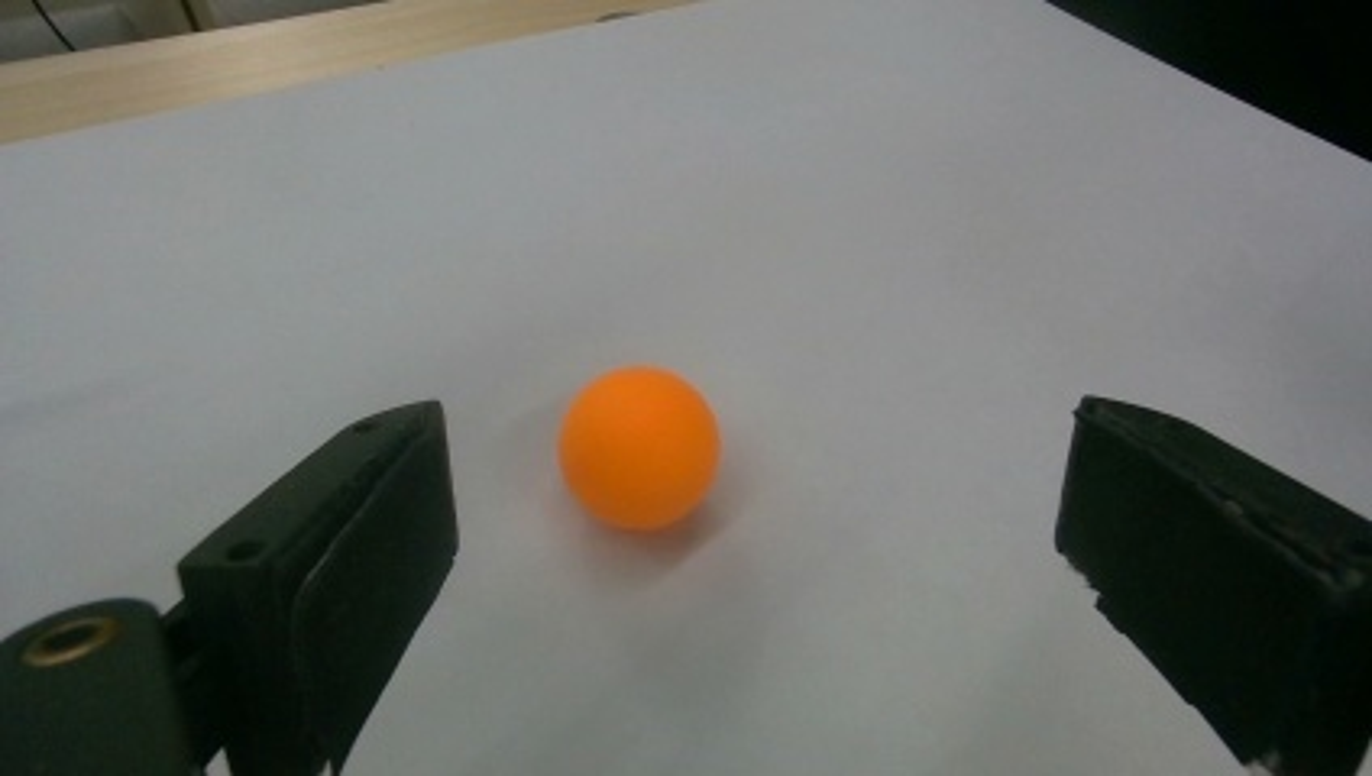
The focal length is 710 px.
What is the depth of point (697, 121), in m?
0.310
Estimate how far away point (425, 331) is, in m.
0.216
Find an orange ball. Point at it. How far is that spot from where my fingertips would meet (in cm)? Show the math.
Where the fingertips would meet: pixel (746, 434), depth ~ 11.4 cm
Orange ball: pixel (642, 431), depth ~ 16.1 cm
Ahead = object depth - fingertip depth = 16.1 - 11.4 = 4.7 cm
Right of the fingertips ~ -2.0 cm
Down from the fingertips ~ 0.2 cm
Straight-line distance = sqrt(ahead**2 + right**2 + down**2) = sqrt(4.7**2 + (-2.0)**2 + 0.2**2) = 5.1 cm
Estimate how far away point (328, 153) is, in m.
0.262
